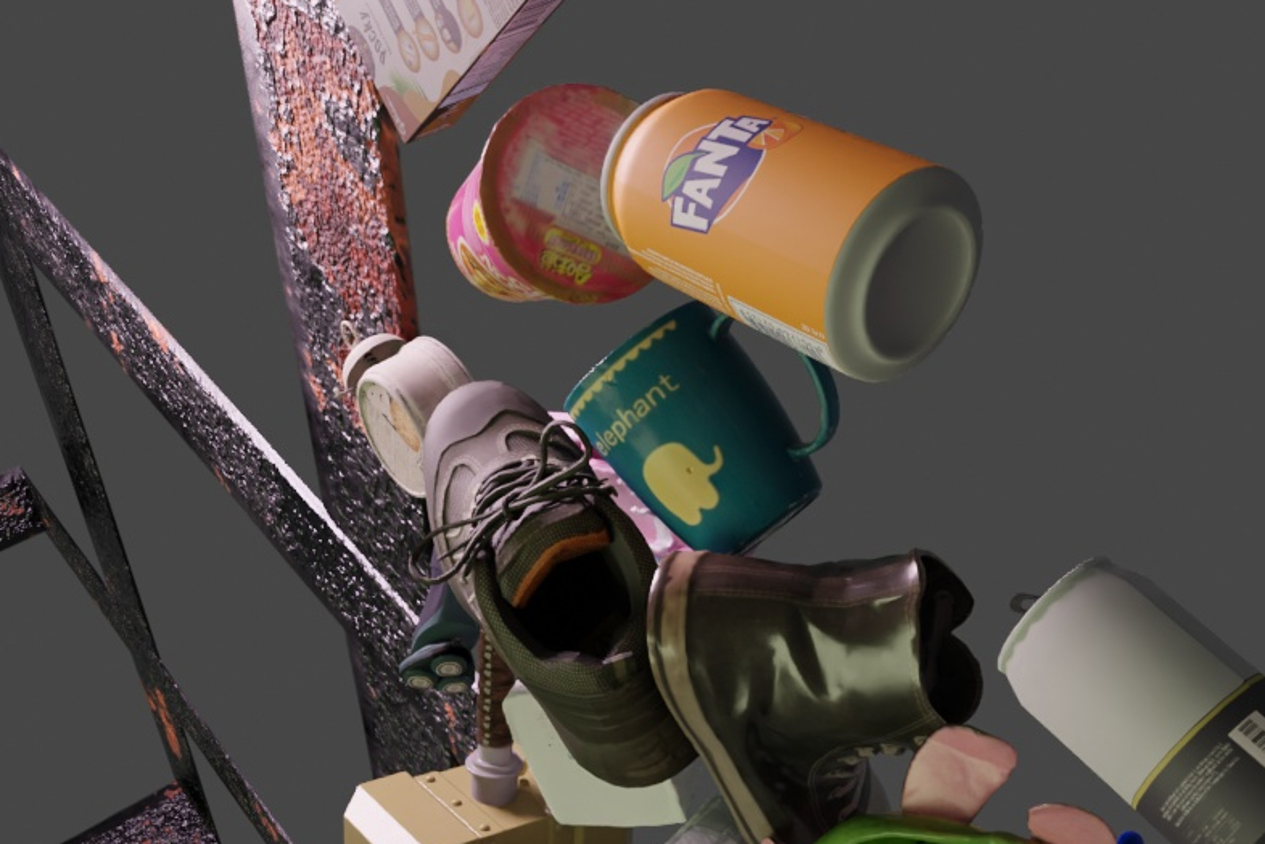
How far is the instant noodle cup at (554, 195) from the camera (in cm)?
69.9
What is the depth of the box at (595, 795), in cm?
90.6
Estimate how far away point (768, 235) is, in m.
0.523
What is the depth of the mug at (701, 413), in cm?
67.0
